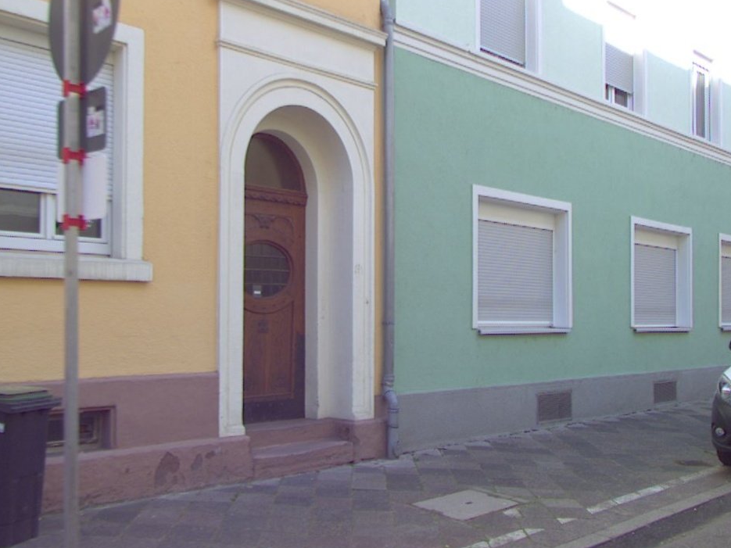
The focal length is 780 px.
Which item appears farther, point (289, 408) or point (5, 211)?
point (289, 408)

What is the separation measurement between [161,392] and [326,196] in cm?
278

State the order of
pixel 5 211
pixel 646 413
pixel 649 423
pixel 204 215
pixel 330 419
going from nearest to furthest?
pixel 5 211
pixel 204 215
pixel 330 419
pixel 649 423
pixel 646 413

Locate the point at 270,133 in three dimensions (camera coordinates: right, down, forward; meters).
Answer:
(-0.94, -1.33, 7.65)

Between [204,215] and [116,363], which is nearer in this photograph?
[116,363]

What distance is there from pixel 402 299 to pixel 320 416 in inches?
57.7

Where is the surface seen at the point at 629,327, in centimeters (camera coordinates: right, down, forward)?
(387, 77, 1171)

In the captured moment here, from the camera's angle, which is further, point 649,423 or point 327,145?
point 649,423

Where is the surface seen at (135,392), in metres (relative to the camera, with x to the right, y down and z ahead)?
(-1.78, 0.87, 5.85)

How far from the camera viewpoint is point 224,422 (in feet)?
21.2

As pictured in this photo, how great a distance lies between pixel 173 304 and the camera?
6.19 m

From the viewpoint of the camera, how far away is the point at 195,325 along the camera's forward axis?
20.7ft

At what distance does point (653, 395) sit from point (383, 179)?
6417mm

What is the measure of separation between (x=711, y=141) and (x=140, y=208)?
36.8 ft

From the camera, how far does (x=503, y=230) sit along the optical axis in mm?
9833

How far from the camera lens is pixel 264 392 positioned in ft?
24.5

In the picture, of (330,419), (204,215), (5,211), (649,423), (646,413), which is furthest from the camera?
(646,413)

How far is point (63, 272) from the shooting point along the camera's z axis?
547cm

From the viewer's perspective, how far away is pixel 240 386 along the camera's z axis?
725 centimetres

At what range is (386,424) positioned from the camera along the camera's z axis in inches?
305

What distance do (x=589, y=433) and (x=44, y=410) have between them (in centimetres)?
673

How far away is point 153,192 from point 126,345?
1198 mm

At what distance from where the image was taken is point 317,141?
7.86m
